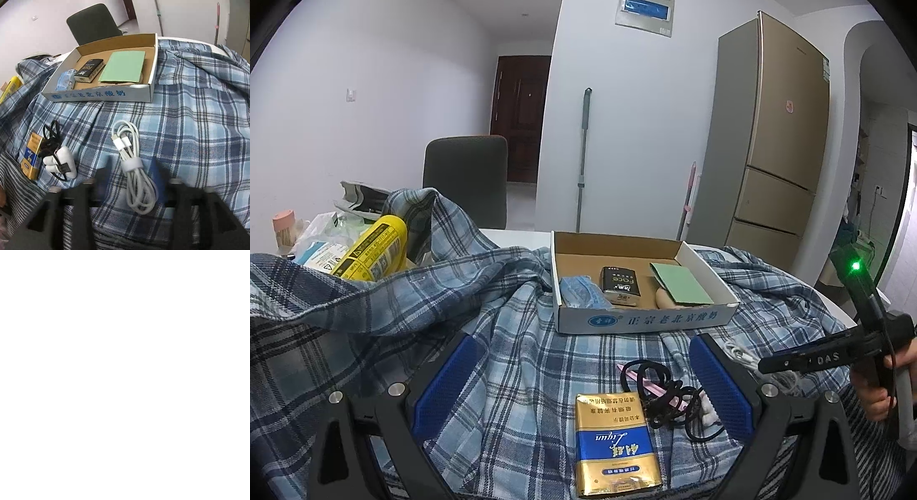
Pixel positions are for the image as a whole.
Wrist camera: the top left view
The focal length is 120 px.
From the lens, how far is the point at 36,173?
16.1 centimetres

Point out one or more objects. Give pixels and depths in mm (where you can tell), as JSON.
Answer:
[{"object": "blue plaid shirt", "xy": [198, 115], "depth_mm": 144}, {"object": "tangled black cord", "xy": [51, 140]}, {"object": "coiled white cable", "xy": [131, 159]}, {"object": "gold pack", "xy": [32, 152], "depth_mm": 173}]

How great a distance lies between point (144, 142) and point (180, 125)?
54 millimetres

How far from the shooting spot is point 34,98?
0.255 m

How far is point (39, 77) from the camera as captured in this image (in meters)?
0.253

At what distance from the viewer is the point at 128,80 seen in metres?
0.177

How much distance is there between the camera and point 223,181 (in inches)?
3.69

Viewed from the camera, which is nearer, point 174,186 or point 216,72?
point 174,186

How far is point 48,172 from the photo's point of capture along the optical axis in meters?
0.162

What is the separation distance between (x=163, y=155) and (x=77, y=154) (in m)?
0.121

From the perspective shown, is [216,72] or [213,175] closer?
[213,175]

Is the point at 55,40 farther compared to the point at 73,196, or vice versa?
the point at 55,40

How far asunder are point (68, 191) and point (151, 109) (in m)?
0.146

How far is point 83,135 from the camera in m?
0.174

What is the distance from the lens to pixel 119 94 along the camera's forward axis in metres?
0.171

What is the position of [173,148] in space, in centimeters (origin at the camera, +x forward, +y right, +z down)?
(13.5, 5.9, 2.9)

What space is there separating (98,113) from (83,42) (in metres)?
1.020

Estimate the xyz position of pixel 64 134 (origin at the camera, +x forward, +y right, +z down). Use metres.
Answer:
(0.194, -0.110, 0.017)
